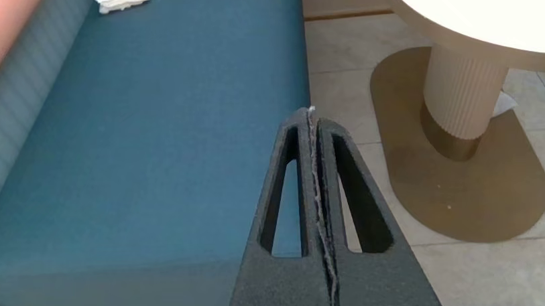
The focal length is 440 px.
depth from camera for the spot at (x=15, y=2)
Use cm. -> 73.5 centimetres
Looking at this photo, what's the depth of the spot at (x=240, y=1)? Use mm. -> 975 millimetres
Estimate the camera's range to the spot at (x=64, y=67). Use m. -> 0.906 metres
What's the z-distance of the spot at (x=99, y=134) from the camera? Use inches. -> 29.9 inches
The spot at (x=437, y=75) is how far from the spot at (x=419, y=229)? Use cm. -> 38.4 centimetres
